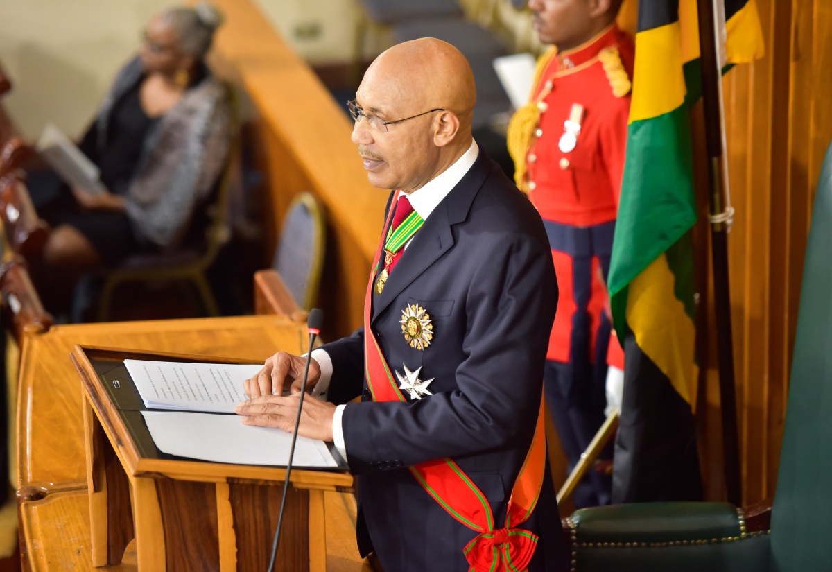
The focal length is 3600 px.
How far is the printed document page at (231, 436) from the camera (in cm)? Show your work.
Endpoints: (149, 431), (328, 448)
Actual size ≈ 31.0 cm
Apparent size = √((328 − 149)² + (448 − 431)²) = 180 px
Depth = focal length × actual size / apparent size = 3600 × 31.0 / 180 = 620.0 cm
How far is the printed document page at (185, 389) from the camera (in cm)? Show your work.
Endpoints: (123, 361), (262, 367)
Actual size ≈ 24.5 cm
Apparent size = √((262 − 123)² + (367 − 361)²) = 139 px
Depth = focal length × actual size / apparent size = 3600 × 24.5 / 139 = 634.5 cm
